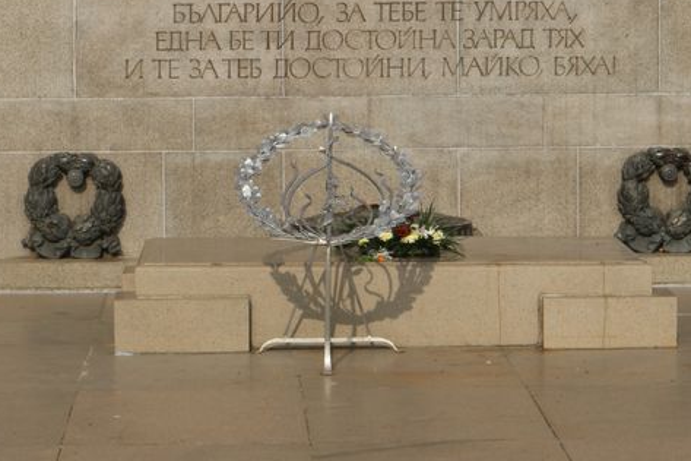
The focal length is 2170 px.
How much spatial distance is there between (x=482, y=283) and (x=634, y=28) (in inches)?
120

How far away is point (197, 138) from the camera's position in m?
14.2

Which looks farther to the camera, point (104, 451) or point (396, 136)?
point (396, 136)

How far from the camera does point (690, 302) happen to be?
13434mm

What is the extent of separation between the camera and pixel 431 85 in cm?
1421

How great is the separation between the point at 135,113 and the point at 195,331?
2.83 metres

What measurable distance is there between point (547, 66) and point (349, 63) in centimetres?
130

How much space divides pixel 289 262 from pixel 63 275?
2.41 metres

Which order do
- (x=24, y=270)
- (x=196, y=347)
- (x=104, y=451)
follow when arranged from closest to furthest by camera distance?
(x=104, y=451)
(x=196, y=347)
(x=24, y=270)

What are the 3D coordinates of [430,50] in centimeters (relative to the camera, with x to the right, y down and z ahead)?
(56, -118, 1423)

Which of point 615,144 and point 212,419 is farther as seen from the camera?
point 615,144

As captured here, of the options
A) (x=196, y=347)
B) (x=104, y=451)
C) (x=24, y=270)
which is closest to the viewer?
(x=104, y=451)

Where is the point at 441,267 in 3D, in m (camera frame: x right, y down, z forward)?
(0.53, 0.20, 11.94)

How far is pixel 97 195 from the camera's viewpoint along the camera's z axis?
14.1 metres

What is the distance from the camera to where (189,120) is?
46.5 feet

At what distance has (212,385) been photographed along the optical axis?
35.8 ft

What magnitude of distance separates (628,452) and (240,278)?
312 centimetres

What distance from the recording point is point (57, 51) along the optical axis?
46.5 feet

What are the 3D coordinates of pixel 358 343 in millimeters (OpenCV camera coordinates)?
(71, 608, 11756)

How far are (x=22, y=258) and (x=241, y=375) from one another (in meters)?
3.46

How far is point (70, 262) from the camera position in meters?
13.9

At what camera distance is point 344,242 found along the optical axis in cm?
1126
